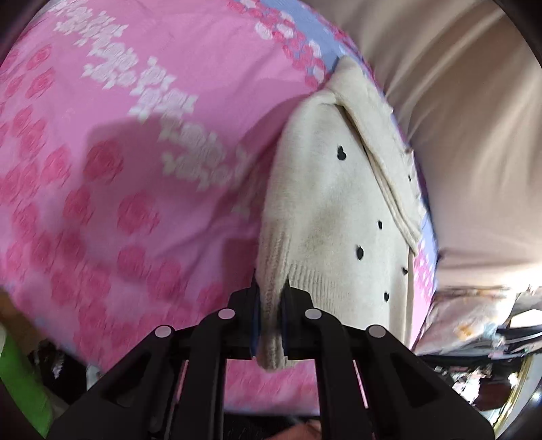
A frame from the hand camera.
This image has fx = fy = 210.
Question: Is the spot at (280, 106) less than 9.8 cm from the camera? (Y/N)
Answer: N

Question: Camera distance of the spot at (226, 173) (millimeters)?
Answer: roughly 189 mm

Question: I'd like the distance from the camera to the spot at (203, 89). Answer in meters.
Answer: roughly 0.179 m

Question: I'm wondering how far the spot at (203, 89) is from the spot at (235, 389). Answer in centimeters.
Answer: roughly 33.3 cm

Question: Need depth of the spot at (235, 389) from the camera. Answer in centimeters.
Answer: roughly 18.0 cm

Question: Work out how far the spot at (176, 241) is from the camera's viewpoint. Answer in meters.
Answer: roughly 0.163 m

